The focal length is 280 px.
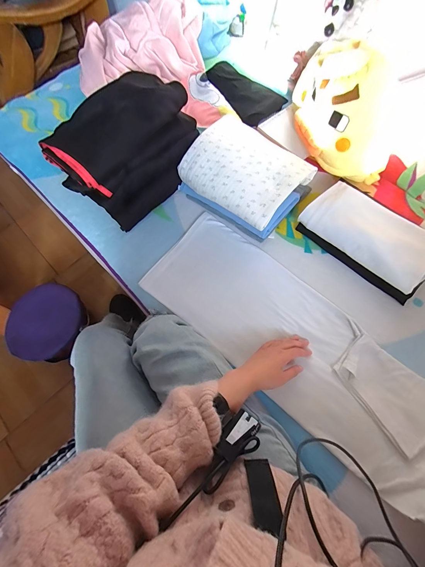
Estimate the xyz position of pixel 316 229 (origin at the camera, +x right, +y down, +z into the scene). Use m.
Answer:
(0.232, -0.119, 0.623)

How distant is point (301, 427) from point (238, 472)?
191 mm

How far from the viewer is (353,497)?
462 mm

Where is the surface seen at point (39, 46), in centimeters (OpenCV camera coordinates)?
(-76.2, -104.2, 123.0)

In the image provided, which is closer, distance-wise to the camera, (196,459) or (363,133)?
(196,459)

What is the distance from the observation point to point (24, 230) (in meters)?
1.246

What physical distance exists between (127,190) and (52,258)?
761 millimetres

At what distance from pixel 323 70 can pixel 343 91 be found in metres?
0.084

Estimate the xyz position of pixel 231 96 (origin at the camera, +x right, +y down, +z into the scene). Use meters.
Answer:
(0.055, -0.544, 0.815)

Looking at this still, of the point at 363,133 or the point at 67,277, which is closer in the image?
the point at 363,133

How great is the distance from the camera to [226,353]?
1.830ft

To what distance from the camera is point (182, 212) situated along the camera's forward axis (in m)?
0.710

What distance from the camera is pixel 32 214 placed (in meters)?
1.236

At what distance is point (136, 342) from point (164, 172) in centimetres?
39.9

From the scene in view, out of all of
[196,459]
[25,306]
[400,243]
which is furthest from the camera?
[25,306]

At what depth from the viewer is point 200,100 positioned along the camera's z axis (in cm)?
81.8

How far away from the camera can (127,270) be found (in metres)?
0.667

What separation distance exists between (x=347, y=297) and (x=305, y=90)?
50.9 cm

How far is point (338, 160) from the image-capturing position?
0.652 metres

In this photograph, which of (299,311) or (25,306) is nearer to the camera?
(299,311)

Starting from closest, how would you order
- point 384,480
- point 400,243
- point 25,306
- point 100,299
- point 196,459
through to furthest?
point 196,459 → point 384,480 → point 400,243 → point 25,306 → point 100,299

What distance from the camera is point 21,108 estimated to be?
89.7 centimetres

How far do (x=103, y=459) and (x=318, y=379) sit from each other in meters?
0.393
